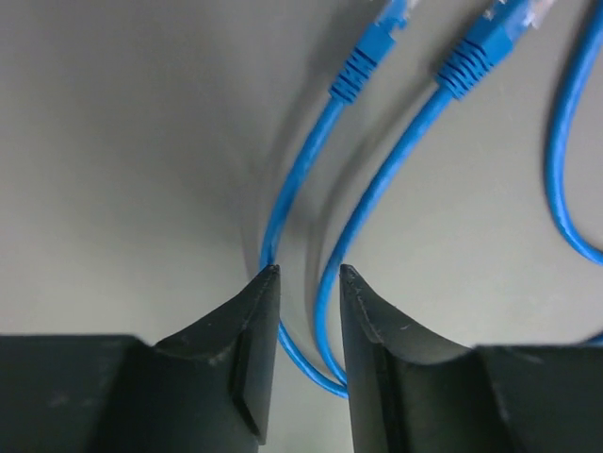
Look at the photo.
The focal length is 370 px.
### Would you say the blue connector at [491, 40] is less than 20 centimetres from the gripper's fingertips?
yes

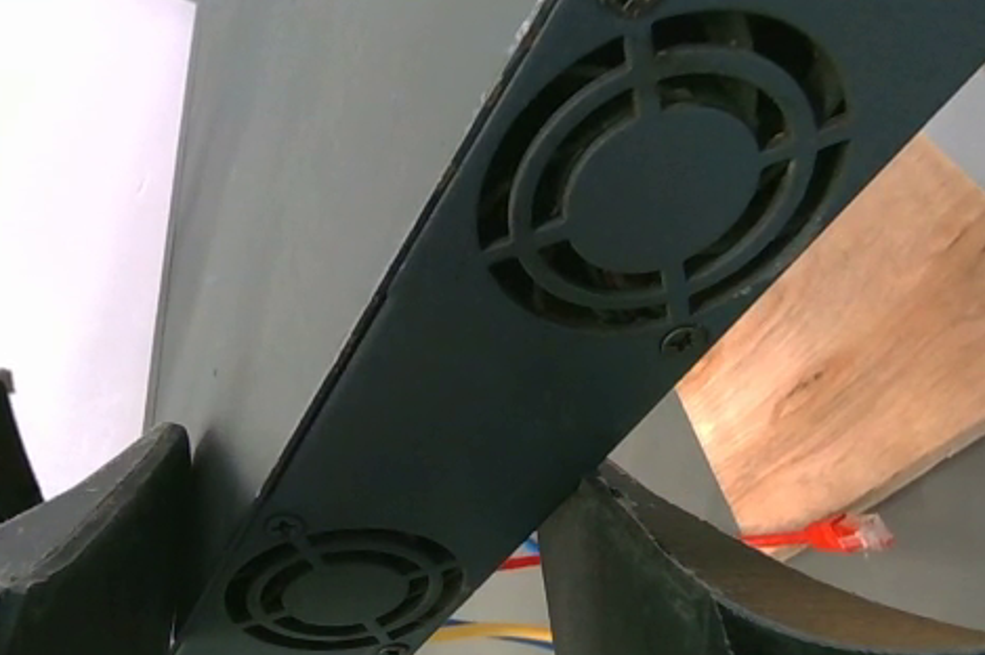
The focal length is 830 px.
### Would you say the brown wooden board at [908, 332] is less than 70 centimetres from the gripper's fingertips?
yes

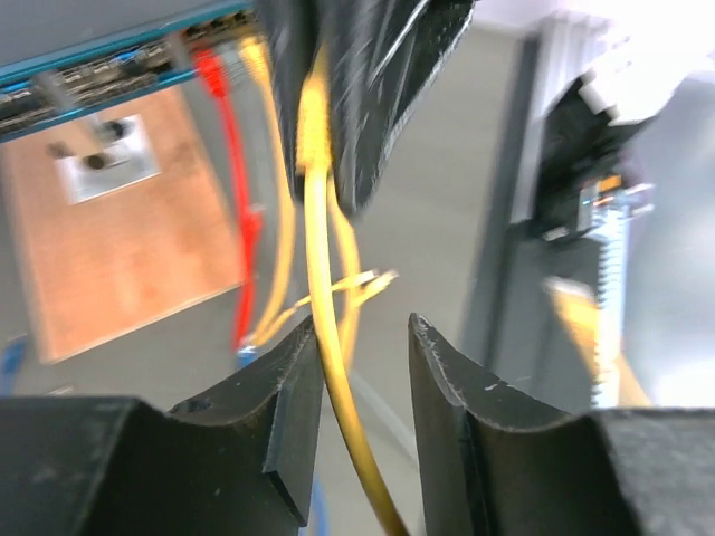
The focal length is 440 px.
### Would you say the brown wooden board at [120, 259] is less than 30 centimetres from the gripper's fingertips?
no

